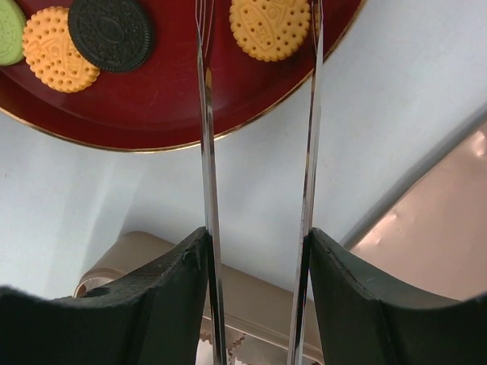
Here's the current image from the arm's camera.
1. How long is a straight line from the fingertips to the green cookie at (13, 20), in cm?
19.9 centimeters.
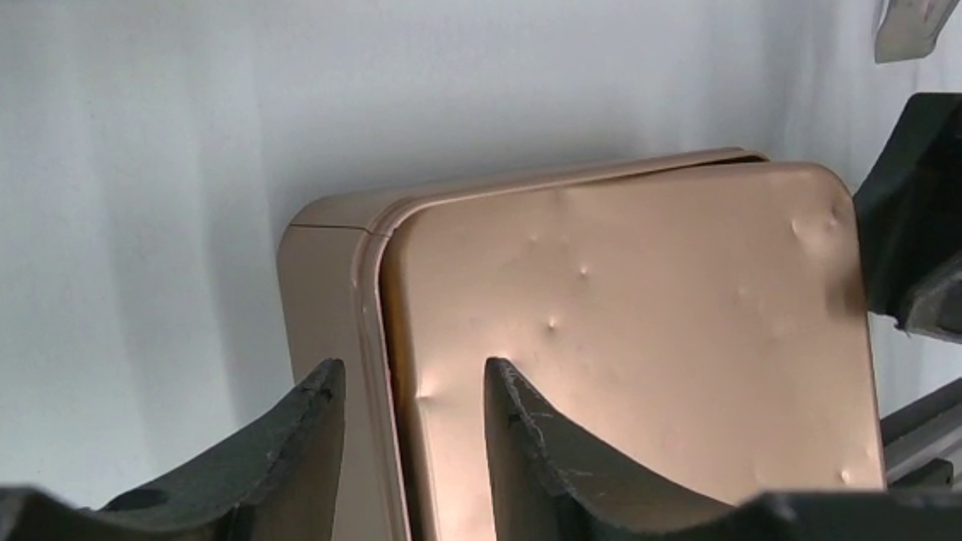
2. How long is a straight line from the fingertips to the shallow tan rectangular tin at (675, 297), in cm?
10.7 centimeters.
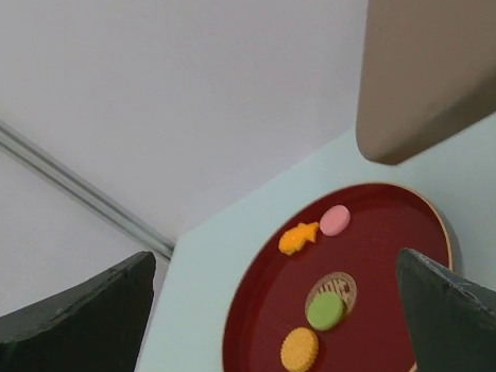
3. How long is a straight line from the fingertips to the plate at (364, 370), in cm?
27.8 centimeters.
